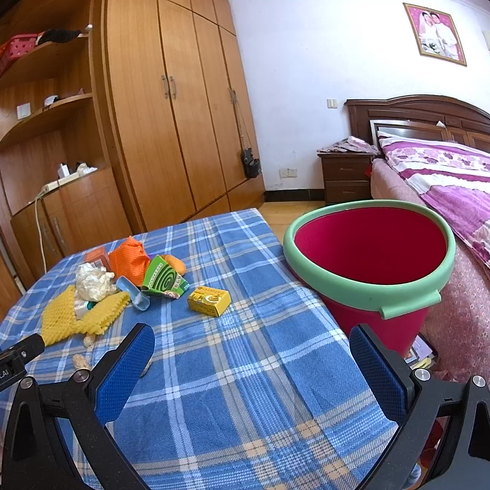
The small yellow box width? approximately 3.1cm
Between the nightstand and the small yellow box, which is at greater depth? the nightstand
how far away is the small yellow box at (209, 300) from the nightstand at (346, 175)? approximately 179.5cm
